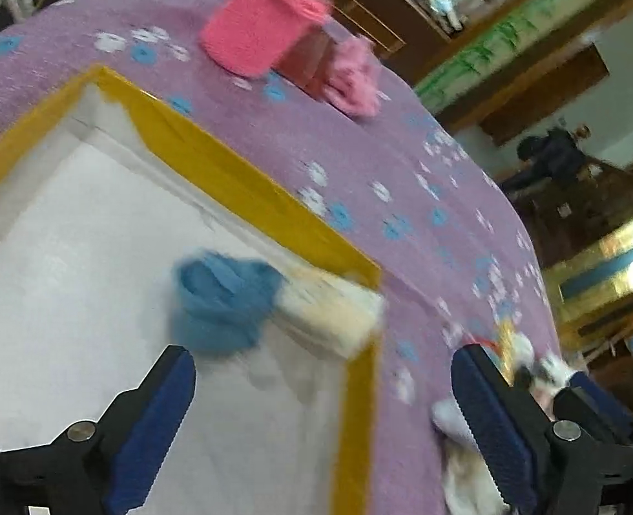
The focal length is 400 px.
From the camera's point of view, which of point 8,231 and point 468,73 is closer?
point 8,231

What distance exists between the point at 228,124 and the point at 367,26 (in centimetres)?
95.4

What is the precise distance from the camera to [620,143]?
394.7cm

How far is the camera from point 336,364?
250 millimetres

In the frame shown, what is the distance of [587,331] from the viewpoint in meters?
2.17

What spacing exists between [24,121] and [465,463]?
0.38m

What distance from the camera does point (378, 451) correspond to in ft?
0.81

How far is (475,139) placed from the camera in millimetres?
4117

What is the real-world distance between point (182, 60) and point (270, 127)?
9.8 centimetres

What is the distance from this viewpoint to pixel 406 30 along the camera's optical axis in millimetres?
1033

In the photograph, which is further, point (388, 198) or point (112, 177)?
point (388, 198)

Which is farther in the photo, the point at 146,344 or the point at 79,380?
the point at 146,344

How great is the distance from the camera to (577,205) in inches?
131.12

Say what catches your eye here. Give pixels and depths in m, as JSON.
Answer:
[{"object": "blue rolled cloth", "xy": [221, 313], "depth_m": 0.185}, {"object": "cream tissue pack", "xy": [331, 316], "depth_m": 0.228}, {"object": "pink knitted sleeve", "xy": [269, 22], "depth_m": 0.297}, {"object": "yellow-rimmed box", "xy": [214, 154], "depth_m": 0.225}]

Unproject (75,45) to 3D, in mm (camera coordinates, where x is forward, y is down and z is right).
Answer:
(215, -146, -170)

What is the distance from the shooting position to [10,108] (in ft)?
0.54

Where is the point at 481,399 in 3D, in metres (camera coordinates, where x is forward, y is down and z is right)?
(0.089, 0.035, 0.041)

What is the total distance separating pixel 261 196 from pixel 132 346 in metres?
0.12
